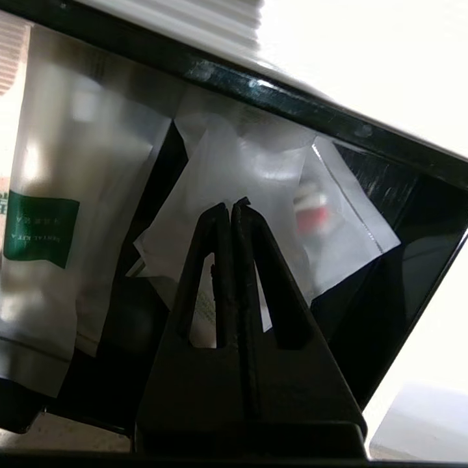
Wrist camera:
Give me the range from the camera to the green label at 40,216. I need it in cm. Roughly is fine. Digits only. 16
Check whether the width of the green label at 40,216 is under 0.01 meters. no
